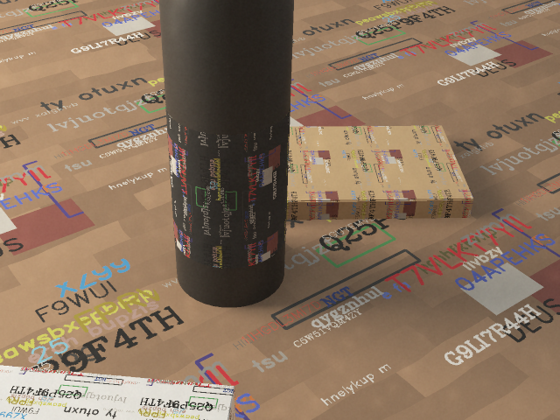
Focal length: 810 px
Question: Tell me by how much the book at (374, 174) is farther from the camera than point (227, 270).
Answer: 0.143 meters

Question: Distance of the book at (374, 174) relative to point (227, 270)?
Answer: 0.206 meters

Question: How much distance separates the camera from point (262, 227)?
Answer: 0.591 meters

